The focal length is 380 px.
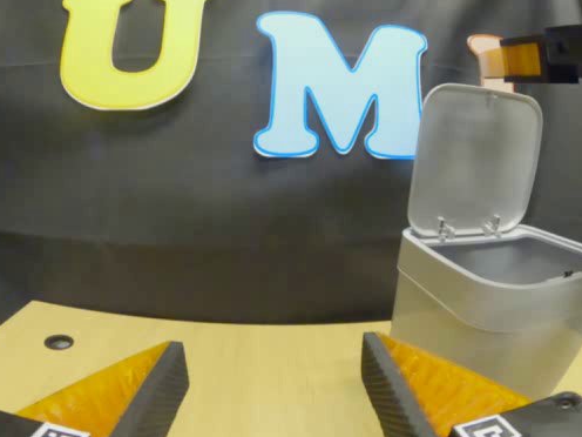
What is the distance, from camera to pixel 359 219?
2.561ft

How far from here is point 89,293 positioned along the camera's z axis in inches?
28.95

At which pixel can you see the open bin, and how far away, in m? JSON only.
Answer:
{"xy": [501, 307], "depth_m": 0.286}

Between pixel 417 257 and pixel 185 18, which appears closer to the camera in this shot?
pixel 417 257

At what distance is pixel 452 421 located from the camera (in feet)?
0.28

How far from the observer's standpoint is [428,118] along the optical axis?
414mm

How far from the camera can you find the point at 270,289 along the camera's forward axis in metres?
0.79

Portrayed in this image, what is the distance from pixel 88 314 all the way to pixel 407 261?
2.166 feet

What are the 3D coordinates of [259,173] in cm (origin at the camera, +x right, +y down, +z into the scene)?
(-6.1, -10.1, 73.6)

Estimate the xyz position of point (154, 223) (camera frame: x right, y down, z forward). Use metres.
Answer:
(-0.275, 0.016, 0.722)

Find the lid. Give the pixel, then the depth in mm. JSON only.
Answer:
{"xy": [474, 158], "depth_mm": 452}

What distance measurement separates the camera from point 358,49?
2.448 feet

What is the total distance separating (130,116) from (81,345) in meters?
0.52

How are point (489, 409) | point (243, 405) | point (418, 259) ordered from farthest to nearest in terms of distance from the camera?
point (243, 405)
point (418, 259)
point (489, 409)

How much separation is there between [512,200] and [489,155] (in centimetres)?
9.1

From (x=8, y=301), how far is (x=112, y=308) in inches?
11.43

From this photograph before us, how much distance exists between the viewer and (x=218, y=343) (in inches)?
26.30

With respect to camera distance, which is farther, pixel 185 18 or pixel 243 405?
pixel 185 18

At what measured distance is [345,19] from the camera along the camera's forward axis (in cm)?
72.6
